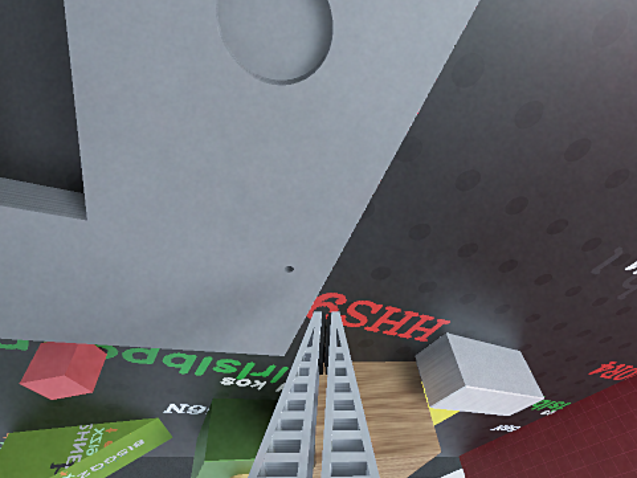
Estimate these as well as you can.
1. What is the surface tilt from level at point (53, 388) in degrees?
0
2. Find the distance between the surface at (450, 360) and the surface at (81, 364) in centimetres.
22
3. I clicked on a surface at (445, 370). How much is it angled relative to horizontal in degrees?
90
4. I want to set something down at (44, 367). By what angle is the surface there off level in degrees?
90
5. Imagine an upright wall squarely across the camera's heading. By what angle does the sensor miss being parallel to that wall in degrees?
45
